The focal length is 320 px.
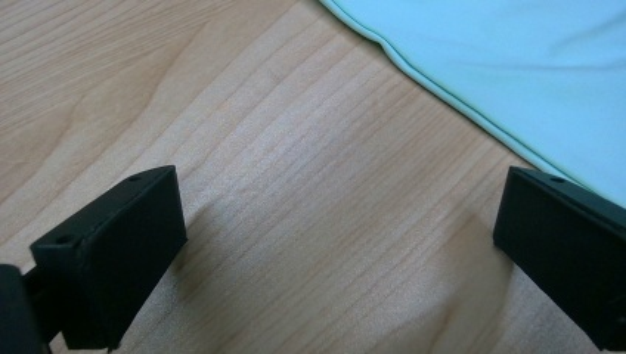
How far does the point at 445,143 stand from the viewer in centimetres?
10.9

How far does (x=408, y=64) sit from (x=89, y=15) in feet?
0.44

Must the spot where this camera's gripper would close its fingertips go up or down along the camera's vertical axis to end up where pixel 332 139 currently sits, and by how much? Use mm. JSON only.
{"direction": "up", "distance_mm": 20}

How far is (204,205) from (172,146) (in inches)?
0.99

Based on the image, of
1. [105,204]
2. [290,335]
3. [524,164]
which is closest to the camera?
[105,204]

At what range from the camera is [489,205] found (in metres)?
0.10

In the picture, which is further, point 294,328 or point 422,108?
point 422,108

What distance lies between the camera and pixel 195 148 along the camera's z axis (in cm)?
10.8

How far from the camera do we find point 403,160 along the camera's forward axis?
0.11m

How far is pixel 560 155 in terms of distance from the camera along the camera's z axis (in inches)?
4.20

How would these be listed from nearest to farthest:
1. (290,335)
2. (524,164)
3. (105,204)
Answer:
1. (105,204)
2. (290,335)
3. (524,164)

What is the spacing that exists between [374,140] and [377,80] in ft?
0.09

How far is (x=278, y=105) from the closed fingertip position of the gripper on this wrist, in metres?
0.04

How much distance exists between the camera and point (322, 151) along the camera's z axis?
0.11 meters

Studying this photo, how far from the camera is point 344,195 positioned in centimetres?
10.1

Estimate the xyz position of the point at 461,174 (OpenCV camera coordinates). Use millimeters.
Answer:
(48, -1, 104)

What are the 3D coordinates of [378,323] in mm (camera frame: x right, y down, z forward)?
(18, 40, 86)

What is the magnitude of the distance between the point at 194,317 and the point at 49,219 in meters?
0.06

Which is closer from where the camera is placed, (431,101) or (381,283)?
(381,283)

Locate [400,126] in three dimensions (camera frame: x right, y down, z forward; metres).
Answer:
(0.030, -0.018, 0.111)

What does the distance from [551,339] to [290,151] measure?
0.298ft

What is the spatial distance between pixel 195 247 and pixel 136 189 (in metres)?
0.03

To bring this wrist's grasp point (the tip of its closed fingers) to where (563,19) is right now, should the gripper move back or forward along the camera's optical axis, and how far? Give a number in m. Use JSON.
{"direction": "forward", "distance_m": 0.019}

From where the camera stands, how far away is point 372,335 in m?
0.09

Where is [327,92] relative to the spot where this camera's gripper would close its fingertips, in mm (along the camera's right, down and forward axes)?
(-5, -39, 4)

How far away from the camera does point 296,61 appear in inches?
4.85

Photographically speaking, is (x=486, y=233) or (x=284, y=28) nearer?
(x=486, y=233)
